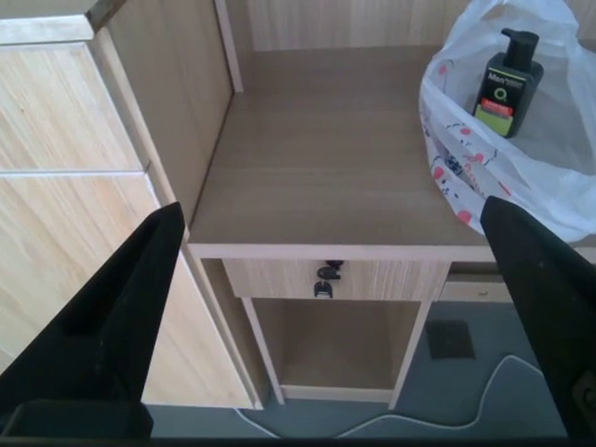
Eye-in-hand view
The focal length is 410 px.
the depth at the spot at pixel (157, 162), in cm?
40.0cm.
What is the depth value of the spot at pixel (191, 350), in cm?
68.0cm.
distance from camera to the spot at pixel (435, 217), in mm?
463mm.
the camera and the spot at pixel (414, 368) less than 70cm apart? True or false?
False.
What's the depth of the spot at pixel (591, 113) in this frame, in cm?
46.5cm.
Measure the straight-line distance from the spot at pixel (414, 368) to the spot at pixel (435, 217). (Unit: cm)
66.8cm.
